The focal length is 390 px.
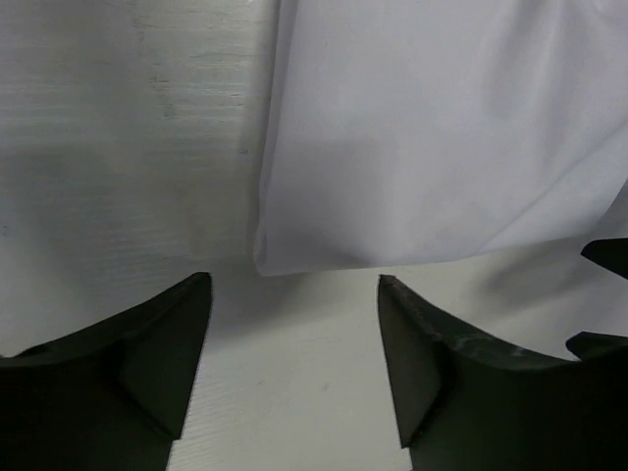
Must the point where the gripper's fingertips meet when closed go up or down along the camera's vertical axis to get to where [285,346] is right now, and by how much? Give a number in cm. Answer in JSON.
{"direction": "down", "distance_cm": 4.1}

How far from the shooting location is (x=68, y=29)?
9.8 centimetres

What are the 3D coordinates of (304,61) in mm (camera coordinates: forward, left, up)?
(125, 1, 58)

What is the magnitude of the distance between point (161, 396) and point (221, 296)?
0.230ft

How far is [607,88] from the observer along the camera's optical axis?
18.4cm

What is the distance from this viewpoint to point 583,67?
173mm

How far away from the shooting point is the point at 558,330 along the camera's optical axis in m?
0.34

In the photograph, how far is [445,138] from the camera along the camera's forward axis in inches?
6.55

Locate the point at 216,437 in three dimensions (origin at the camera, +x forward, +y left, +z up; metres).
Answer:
(0.229, 0.054, -0.119)

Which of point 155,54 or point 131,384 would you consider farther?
point 155,54

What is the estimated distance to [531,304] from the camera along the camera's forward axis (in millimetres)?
291

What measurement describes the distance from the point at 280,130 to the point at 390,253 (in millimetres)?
87

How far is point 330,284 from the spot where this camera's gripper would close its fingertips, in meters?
0.04

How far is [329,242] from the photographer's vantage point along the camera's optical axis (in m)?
0.17

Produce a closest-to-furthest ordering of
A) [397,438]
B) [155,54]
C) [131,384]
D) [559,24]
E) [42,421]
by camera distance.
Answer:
[42,421] → [131,384] → [155,54] → [559,24] → [397,438]

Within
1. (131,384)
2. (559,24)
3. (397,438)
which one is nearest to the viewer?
(131,384)

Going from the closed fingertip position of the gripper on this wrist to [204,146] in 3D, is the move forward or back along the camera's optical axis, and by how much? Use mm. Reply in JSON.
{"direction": "back", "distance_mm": 21}

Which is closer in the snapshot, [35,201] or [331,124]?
[35,201]

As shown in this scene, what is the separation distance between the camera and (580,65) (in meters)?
0.17

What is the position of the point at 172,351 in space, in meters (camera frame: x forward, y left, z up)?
(0.108, 0.038, -0.032)

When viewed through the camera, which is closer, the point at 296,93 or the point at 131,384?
the point at 131,384

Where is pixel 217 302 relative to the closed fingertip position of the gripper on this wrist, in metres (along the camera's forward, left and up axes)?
(0.020, 0.034, -0.011)

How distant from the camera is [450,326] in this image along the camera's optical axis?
9.2cm

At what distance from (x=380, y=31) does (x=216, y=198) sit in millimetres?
81

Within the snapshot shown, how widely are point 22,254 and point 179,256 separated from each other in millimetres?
50

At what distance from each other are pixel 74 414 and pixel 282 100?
105 millimetres

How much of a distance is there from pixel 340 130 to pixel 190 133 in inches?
2.15
